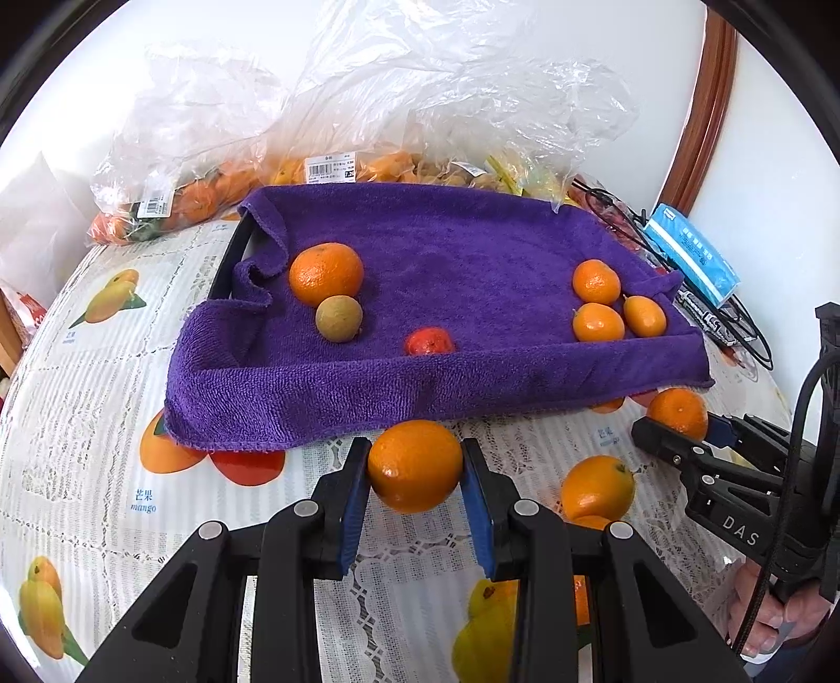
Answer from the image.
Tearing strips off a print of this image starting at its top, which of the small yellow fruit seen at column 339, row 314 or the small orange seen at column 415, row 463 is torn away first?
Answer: the small yellow fruit
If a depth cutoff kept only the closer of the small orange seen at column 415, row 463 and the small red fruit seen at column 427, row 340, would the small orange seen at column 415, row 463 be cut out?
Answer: no
